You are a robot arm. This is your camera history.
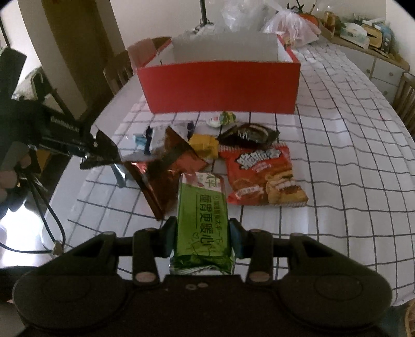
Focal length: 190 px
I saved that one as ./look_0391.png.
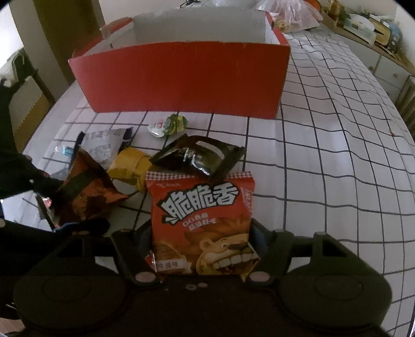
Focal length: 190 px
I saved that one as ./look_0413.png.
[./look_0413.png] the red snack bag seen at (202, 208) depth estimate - 13.1cm
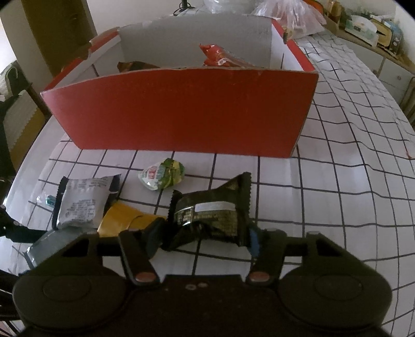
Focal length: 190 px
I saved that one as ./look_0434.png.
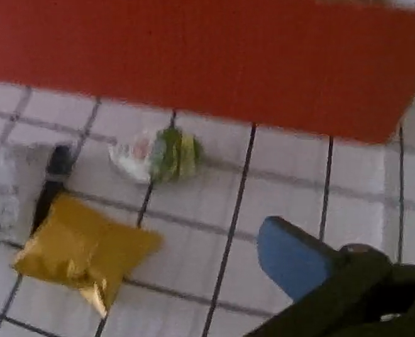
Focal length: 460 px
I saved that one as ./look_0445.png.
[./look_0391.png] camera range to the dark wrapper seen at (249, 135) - 25.0cm
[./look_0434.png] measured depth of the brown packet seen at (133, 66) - 21.6cm
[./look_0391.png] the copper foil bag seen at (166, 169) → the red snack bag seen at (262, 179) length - 11.1cm
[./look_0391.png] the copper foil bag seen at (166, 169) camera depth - 22.5cm
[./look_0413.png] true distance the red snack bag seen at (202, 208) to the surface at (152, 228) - 3.7cm
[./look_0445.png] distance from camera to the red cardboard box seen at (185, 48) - 22.4cm
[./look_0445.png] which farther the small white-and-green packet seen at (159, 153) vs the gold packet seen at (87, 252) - the small white-and-green packet
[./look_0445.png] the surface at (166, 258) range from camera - 23.0cm
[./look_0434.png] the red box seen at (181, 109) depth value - 15.5cm
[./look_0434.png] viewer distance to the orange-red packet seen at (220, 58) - 18.3cm
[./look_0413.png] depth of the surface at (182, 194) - 13.7cm
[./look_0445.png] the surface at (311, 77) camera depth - 22.7cm
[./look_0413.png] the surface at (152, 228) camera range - 12.1cm
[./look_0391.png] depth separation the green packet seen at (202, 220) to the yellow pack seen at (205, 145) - 13.9cm
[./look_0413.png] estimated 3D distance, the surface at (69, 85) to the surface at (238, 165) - 241.6cm
